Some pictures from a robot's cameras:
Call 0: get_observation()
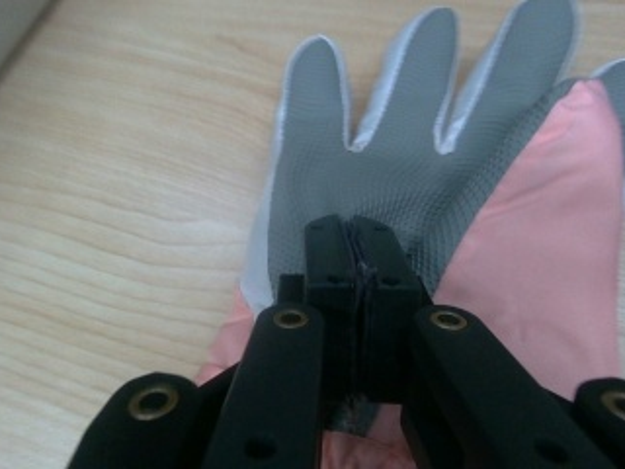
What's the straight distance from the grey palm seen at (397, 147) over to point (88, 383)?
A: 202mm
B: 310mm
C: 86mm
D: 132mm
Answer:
D
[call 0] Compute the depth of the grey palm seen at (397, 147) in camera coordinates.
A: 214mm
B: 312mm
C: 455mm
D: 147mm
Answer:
D
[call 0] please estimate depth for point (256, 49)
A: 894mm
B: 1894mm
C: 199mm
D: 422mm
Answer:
C
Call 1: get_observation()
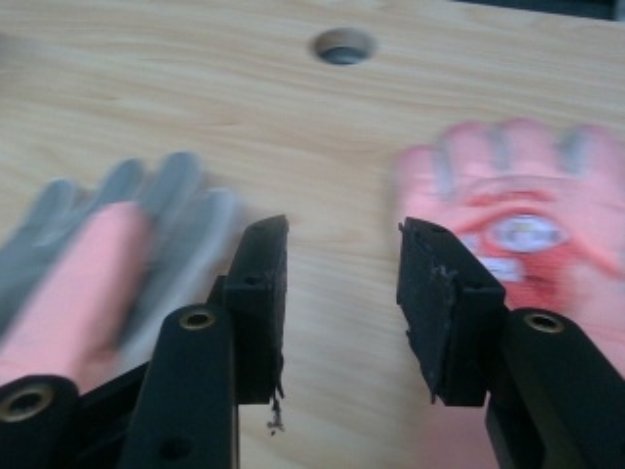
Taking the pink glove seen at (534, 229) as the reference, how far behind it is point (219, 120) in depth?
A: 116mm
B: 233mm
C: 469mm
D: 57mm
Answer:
A
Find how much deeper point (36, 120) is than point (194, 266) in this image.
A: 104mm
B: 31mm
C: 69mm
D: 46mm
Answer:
A
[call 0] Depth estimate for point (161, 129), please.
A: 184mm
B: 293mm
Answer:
A
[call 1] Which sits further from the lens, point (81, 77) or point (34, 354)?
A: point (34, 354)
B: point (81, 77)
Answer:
B
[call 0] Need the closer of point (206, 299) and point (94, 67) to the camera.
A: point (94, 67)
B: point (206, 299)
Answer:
B
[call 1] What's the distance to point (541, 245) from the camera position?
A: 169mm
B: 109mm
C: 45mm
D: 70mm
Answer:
A
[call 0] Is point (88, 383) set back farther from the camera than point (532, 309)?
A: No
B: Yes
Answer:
B
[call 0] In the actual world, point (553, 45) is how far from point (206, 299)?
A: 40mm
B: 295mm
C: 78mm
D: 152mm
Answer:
D
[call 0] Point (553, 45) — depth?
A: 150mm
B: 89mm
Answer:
A
